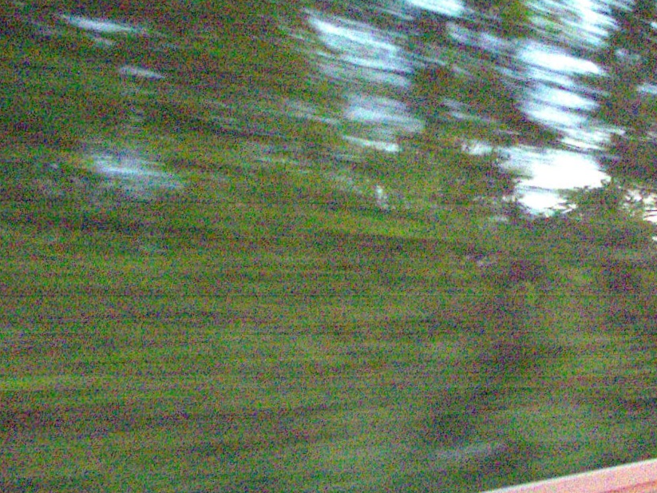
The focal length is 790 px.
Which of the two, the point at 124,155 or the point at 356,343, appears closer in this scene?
the point at 124,155

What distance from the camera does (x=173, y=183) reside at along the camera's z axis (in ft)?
15.2

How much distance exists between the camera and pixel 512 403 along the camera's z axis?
6.64 metres

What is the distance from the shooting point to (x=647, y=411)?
24.7 ft

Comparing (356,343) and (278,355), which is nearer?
(278,355)

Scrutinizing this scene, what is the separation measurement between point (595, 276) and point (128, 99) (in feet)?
14.8

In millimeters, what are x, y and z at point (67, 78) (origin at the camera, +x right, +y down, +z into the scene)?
(-1335, -833, 4478)

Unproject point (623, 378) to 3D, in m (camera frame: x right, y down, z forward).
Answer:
(3.02, 1.29, 7.72)

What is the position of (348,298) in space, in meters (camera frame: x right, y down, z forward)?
(0.17, 0.39, 6.11)

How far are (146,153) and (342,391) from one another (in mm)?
1968

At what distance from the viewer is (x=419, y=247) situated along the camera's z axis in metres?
6.32

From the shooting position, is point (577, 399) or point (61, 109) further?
point (577, 399)

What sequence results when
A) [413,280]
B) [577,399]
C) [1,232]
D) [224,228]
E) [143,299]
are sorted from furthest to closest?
[577,399] → [413,280] → [224,228] → [143,299] → [1,232]

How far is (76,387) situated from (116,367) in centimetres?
22

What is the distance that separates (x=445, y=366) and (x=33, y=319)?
292 centimetres

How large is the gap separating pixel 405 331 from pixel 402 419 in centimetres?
70

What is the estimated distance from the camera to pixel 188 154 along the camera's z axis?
496 centimetres

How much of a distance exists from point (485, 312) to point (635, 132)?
2279mm

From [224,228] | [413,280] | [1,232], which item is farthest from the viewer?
[413,280]

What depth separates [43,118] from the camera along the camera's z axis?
4.51 metres

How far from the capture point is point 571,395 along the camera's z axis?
23.9 ft

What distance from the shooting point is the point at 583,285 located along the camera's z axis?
25.7 ft

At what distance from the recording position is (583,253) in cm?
751
